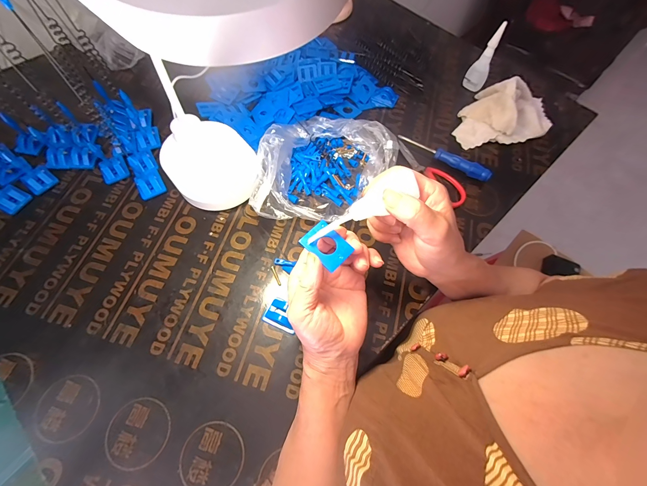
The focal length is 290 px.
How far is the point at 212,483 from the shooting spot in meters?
0.283

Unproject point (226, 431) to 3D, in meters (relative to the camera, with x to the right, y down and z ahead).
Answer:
(-0.102, 0.197, 0.301)

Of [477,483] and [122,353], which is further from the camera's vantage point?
[122,353]

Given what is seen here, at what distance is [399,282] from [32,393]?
0.432 m

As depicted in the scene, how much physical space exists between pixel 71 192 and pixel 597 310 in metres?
0.625

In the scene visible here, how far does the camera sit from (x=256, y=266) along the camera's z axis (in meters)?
0.379

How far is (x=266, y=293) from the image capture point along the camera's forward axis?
1.191 ft

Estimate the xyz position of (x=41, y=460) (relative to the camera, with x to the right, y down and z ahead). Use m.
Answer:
(-0.278, 0.214, 0.284)

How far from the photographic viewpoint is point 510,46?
5.169 ft

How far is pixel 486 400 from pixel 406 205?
152 millimetres

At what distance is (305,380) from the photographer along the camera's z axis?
0.276 metres

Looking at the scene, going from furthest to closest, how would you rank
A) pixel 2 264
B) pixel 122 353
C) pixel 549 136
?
pixel 549 136, pixel 2 264, pixel 122 353

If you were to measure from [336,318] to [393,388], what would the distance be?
79 millimetres

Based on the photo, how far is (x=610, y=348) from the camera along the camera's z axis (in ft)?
0.609

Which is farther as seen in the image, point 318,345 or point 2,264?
point 2,264

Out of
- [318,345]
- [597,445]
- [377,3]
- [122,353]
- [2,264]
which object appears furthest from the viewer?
[377,3]

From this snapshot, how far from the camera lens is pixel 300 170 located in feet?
1.427

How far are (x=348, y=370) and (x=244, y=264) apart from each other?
18.9 centimetres

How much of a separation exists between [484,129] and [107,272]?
0.595m

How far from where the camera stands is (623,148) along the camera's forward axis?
153.4cm

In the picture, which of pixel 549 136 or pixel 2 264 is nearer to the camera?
pixel 2 264

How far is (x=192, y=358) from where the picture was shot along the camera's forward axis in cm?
32.9

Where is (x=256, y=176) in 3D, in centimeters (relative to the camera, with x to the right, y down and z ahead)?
(-9.8, -9.6, 42.1)
